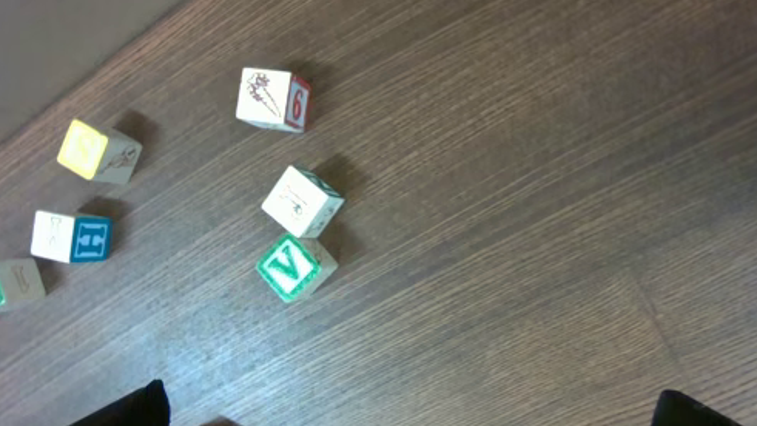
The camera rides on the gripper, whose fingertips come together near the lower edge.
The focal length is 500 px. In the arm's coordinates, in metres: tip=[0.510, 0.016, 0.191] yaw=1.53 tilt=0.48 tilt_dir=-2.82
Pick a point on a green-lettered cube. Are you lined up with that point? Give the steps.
Green-lettered cube: pixel (296, 264)
Spot straight below the gripper: (473, 298)
Gap right in the picture ≈ -0.096 m
Gap up in the picture ≈ 0.019 m
Picture right, in the arm's axes = (cos(yaw), sin(yaw)) = (cos(1.53), sin(1.53)) = (0.041, 0.999)
Picture up, in the arm's axes = (-sin(yaw), cos(yaw)) = (-0.999, 0.041)
Move = gap right × picture right + gap up × picture up = -0.096 × (0.041, 0.999) + 0.019 × (-0.999, 0.041) = (-0.023, -0.095) m
Goal = tip + move = (0.510, 0.016) + (-0.023, -0.095) = (0.487, -0.079) m
Length of the move = √((-0.023)² + (-0.095)²) = 0.098 m
Lined up (within 0.02 m)? 0.098 ≥ 0.02, so no
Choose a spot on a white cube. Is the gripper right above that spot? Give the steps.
White cube: pixel (302, 202)
Spot straight below the gripper: (473, 298)
Gap right in the picture ≈ -0.092 m
Gap up in the picture ≈ 0.053 m
Picture right, in the arm's axes = (cos(yaw), sin(yaw)) = (cos(1.53), sin(1.53)) = (0.041, 0.999)
Picture up, in the arm's axes = (-sin(yaw), cos(yaw)) = (-0.999, 0.041)
Move = gap right × picture right + gap up × picture up = -0.092 × (0.041, 0.999) + 0.053 × (-0.999, 0.041) = (-0.057, -0.090) m
Goal = tip + move = (0.510, 0.016) + (-0.057, -0.090) = (0.453, -0.074) m
Length of the move = √((-0.057)² + (-0.090)²) = 0.107 m
Lined up (within 0.02 m)? 0.107 ≥ 0.02, so no
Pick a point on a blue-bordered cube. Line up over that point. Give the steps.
Blue-bordered cube: pixel (70, 238)
Spot straight below the gripper: (473, 298)
Gap right in the picture ≈ -0.249 m
Gap up in the picture ≈ 0.032 m
Picture right, in the arm's axes = (cos(yaw), sin(yaw)) = (cos(1.53), sin(1.53)) = (0.041, 0.999)
Picture up, in the arm's axes = (-sin(yaw), cos(yaw)) = (-0.999, 0.041)
Move = gap right × picture right + gap up × picture up = -0.249 × (0.041, 0.999) + 0.032 × (-0.999, 0.041) = (-0.042, -0.247) m
Goal = tip + move = (0.510, 0.016) + (-0.042, -0.247) = (0.468, -0.231) m
Length of the move = √((-0.042)² + (-0.247)²) = 0.251 m
Lined up to begin with (within 0.02 m)? 0.251 ≥ 0.02, so no
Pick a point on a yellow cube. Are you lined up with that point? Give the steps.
Yellow cube: pixel (100, 153)
Spot straight below the gripper: (473, 298)
Gap right in the picture ≈ -0.226 m
Gap up in the picture ≈ 0.084 m
Picture right, in the arm's axes = (cos(yaw), sin(yaw)) = (cos(1.53), sin(1.53)) = (0.041, 0.999)
Picture up, in the arm's axes = (-sin(yaw), cos(yaw)) = (-0.999, 0.041)
Move = gap right × picture right + gap up × picture up = -0.226 × (0.041, 0.999) + 0.084 × (-0.999, 0.041) = (-0.093, -0.222) m
Goal = tip + move = (0.510, 0.016) + (-0.093, -0.222) = (0.417, -0.206) m
Length of the move = √((-0.093)² + (-0.222)²) = 0.241 m
Lined up (within 0.02 m)? 0.241 ≥ 0.02, so no
